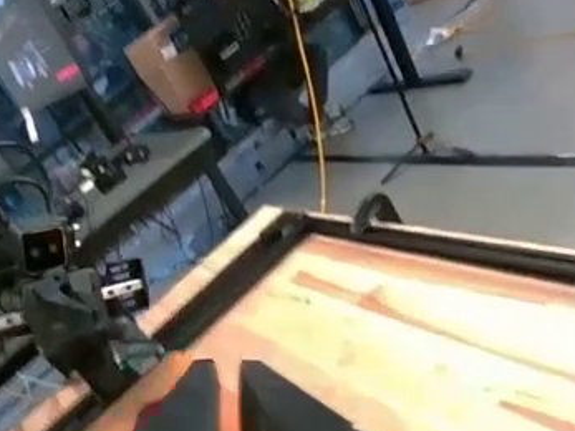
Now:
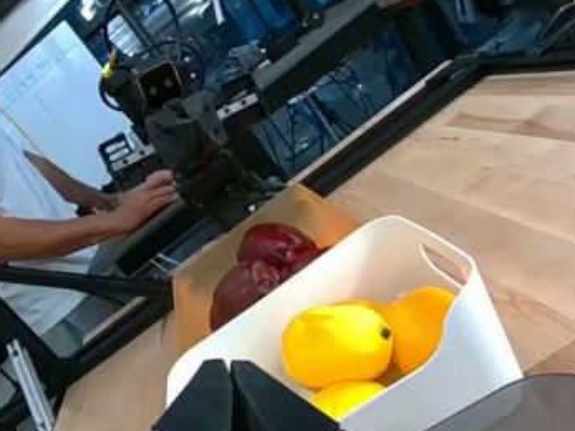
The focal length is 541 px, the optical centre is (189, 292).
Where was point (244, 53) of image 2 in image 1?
[65, 176]
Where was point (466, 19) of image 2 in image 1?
[230, 122]
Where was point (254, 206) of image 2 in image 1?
[126, 364]
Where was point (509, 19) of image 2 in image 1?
[261, 124]
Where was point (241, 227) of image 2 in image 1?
[128, 403]
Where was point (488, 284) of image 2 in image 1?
out of view
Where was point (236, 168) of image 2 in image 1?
[109, 335]
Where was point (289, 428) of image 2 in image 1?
on the gripper
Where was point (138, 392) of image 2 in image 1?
out of view
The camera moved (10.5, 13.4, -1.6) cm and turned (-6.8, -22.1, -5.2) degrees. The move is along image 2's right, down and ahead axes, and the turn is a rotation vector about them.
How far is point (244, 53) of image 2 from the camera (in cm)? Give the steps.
In image 1: (65, 176)
Lens distortion: small
Corrected for the turn = (65, 176) rotated by (6.8, 22.1, 5.2) degrees = (290, 106)
Disparity in y = 106 − 53 = 53 px
Pixels from centre = 106 − 292 = -186 px
Depth = (focal length × move down − pixels from centre × move ahead) ÷ disparity = (541 × 13.4 − (-186) × (-1.6)) ÷ 53 = (7249.4 − 297.6) ÷ 53 = 6951.8 ÷ 53 = 131.2 cm
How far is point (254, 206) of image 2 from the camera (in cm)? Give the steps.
In image 1: (126, 364)
Lens distortion: small
Corrected for the turn = (126, 364) rotated by (6.8, 22.1, 5.2) degrees = (335, 303)
Disparity in y = 303 − 206 = 97 px
Pixels from centre = 303 − 292 = 11 px
Depth = (focal length × move down − pixels from centre × move ahead) ÷ disparity = (541 × 13.4 − 11 × (-1.6)) ÷ 97 = (7249.4 − (-17.6)) ÷ 97 = 7267 ÷ 97 = 74.9 cm
